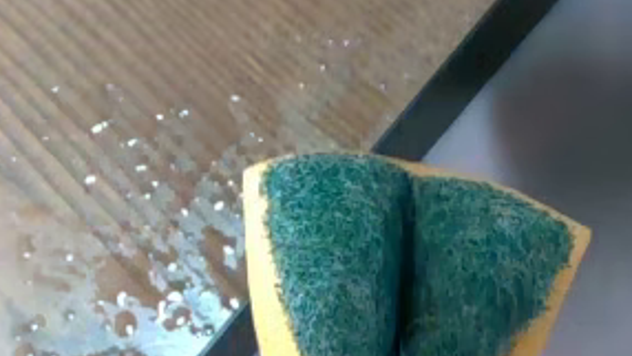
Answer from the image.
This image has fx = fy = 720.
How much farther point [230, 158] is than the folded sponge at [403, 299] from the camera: 5.3 inches.
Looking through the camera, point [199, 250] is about 9.3 inches away.
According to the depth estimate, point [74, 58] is 9.8 inches from the camera.
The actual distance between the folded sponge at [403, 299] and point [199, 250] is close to 5.6 inches.
